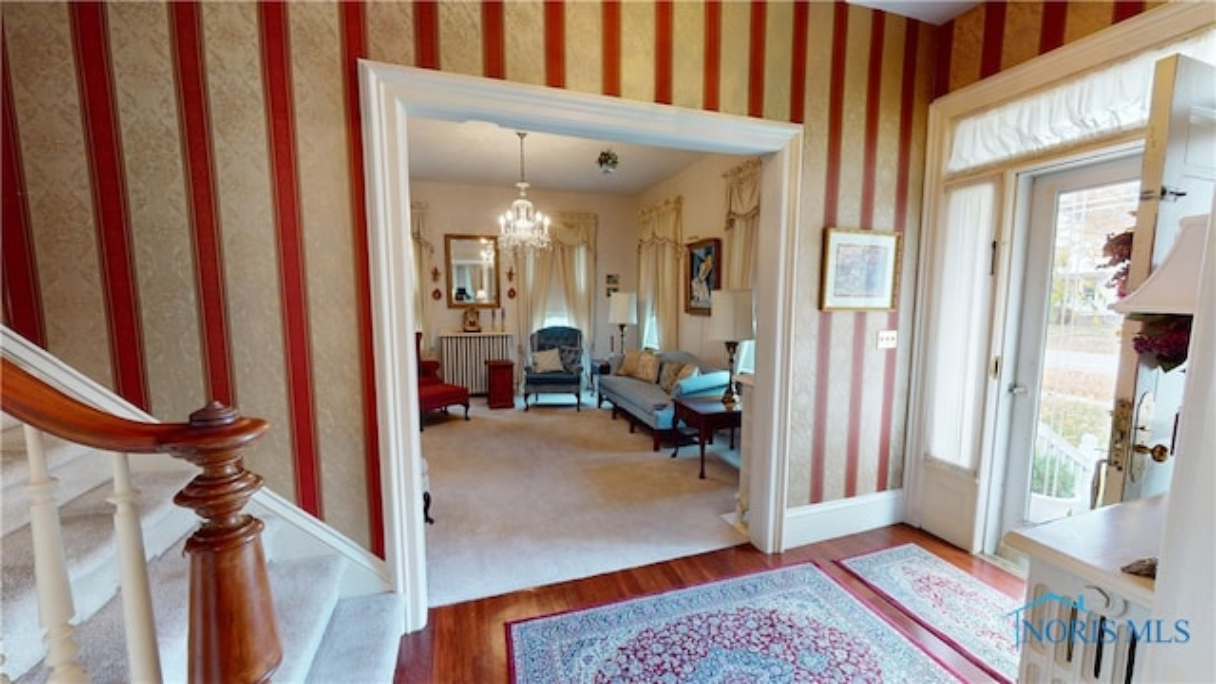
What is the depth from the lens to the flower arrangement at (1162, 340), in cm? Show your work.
Edge pixels: (1132, 342), (1189, 342)
Physical span across the view ≈ 15.8 cm
Apparent span = 1189 - 1132 = 57 px
Focal length ≈ 470 px
Distance = focal length × physical span / apparent span = 470 × 15.8 / 57 = 130.3 cm
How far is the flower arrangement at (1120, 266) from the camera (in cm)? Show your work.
Edge pixels: (1127, 229), (1118, 299)
Physical span across the view ≈ 22.4 cm
Apparent span = √((1127 - 1118)² + (299 - 229)²) = 71 px
Distance = focal length × physical span / apparent span = 470 × 22.4 / 71 = 148.3 cm
